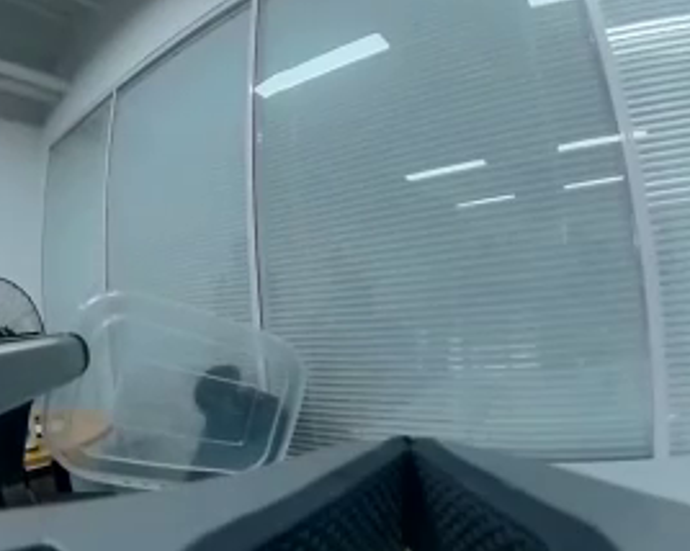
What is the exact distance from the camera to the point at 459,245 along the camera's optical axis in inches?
35.07

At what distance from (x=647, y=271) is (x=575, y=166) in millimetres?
282

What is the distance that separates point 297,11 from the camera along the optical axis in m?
1.197

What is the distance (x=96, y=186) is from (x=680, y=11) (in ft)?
8.270

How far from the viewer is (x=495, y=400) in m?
0.845

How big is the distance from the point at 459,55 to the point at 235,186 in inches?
32.83

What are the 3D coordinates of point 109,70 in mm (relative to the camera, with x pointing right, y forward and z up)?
(-1407, 1972, 1139)

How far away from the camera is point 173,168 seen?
1.523 metres

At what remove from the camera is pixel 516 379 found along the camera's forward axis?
32.23 inches

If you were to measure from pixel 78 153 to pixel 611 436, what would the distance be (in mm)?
2837

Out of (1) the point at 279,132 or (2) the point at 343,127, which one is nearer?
(2) the point at 343,127

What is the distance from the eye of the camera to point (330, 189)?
1096mm

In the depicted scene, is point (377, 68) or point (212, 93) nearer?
point (377, 68)

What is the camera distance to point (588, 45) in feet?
2.315

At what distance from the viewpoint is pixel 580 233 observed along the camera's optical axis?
2.420 ft

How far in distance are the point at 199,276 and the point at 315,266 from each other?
527 mm

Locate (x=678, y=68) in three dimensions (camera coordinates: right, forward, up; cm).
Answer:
(73.0, 59.6, 46.2)

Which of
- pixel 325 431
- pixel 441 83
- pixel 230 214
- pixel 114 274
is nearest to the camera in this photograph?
pixel 441 83

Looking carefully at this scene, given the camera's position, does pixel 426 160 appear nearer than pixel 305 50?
Yes

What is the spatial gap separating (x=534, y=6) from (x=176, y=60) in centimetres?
151.1

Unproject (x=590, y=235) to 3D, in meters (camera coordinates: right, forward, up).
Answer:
(0.526, 0.726, 0.081)

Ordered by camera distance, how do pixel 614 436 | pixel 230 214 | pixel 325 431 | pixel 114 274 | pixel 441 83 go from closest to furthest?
pixel 614 436, pixel 441 83, pixel 325 431, pixel 230 214, pixel 114 274

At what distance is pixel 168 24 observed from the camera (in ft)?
5.407
